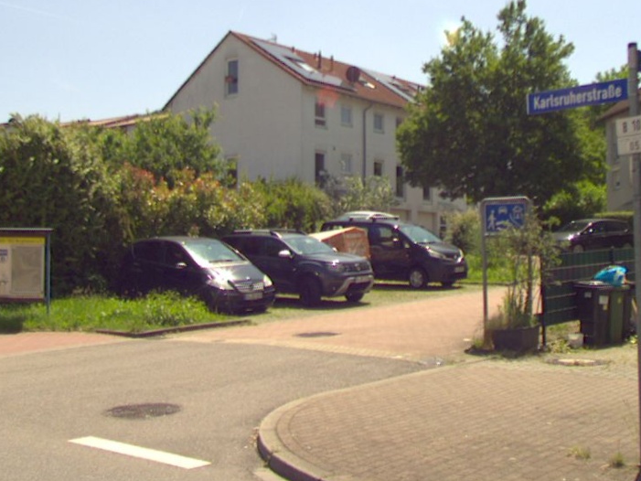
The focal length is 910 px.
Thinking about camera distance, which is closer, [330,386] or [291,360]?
[330,386]

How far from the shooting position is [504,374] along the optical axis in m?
10.6

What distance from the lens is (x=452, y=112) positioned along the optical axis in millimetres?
42539

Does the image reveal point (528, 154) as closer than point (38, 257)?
No

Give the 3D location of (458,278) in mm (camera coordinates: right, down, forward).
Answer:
(3712, 999, 24708)

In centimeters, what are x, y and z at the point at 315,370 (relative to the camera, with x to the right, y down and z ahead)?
(-7, 154, 1116)

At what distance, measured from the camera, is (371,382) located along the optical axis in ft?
33.8

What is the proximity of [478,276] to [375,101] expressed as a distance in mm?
29063

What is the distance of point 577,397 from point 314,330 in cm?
692

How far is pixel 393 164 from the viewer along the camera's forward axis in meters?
55.3

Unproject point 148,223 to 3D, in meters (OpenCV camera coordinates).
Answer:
(-4.09, -0.40, 21.48)

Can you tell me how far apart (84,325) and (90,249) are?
192 inches

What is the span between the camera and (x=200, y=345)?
1377 centimetres

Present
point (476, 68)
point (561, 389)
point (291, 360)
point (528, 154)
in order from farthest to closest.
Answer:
point (476, 68) → point (528, 154) → point (291, 360) → point (561, 389)

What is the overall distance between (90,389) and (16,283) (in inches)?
290

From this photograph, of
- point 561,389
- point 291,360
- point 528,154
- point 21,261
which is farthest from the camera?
point 528,154

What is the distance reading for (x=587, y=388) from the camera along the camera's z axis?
9.38 metres

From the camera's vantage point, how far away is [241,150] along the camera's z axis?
5115 cm

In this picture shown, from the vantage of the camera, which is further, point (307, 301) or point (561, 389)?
point (307, 301)

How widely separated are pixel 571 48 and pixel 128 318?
34479 mm

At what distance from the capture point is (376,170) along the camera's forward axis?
182ft

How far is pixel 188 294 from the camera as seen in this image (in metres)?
18.5

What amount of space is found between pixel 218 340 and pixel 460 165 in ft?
105
